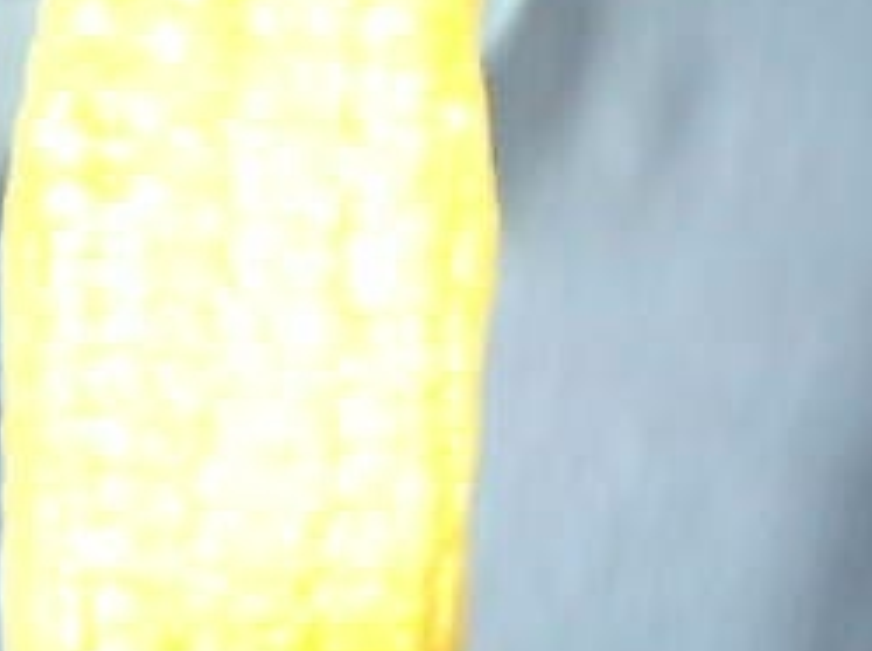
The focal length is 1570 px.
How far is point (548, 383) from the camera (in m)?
0.433
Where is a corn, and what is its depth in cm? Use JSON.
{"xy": [246, 225], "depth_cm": 11.5}
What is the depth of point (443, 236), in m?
0.116
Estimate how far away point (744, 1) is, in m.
0.483
